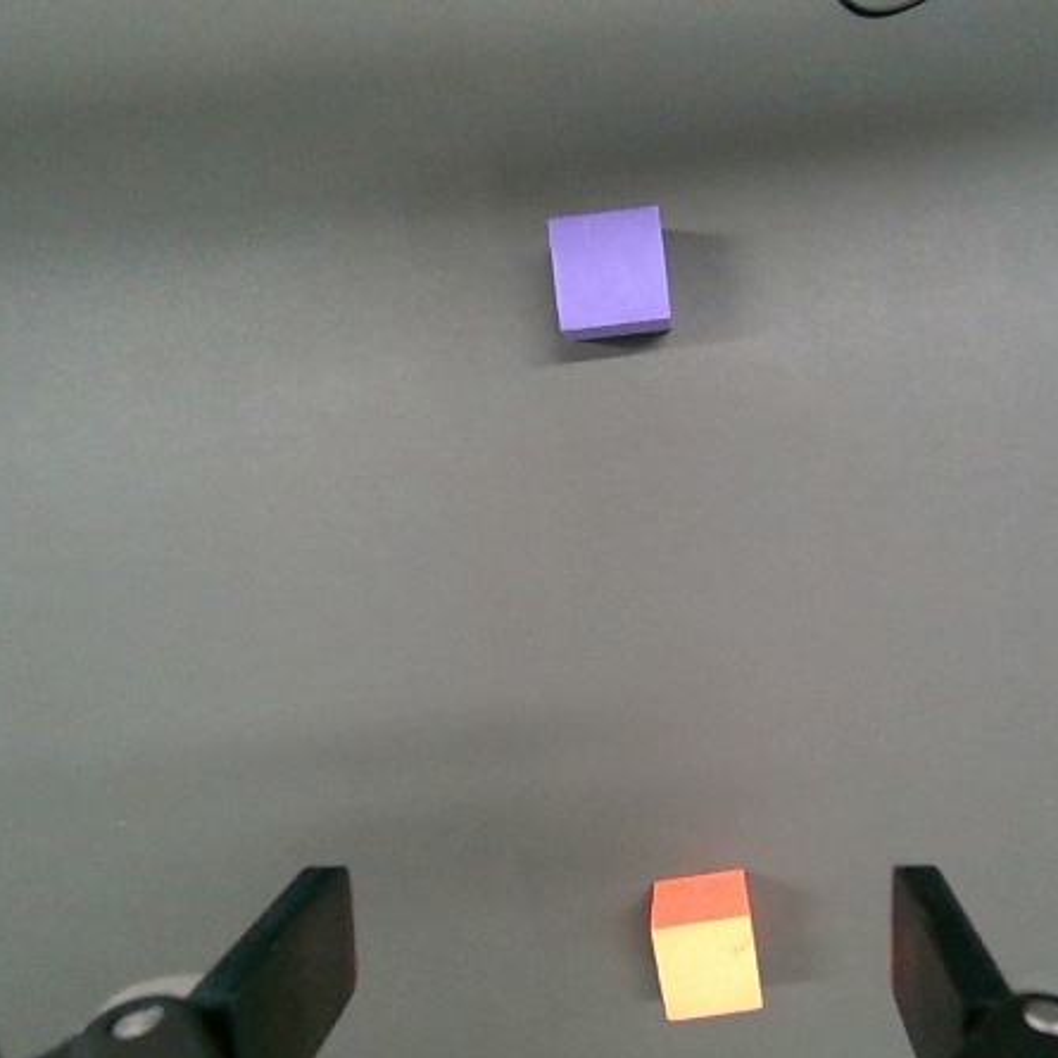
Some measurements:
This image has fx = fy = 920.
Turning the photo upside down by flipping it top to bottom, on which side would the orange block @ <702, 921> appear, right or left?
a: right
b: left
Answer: a
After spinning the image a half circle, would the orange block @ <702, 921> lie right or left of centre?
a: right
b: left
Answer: b
